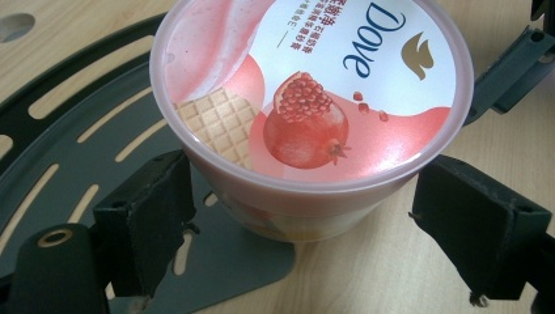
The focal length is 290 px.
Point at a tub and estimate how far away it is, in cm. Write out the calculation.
Pixel: (308, 118)
Edges: (166, 121), (462, 121)
Span in pixels = 462 - 166 = 296 px
Physical span ~ 7.2 cm
Depth = focal length * physical span / span in pixels = 290 * 7.2 / 296 = 7.1 cm
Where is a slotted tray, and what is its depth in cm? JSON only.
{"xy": [72, 143], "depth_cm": 22.2}
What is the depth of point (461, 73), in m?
0.074
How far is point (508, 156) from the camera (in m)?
0.203
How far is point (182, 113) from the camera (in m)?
0.070
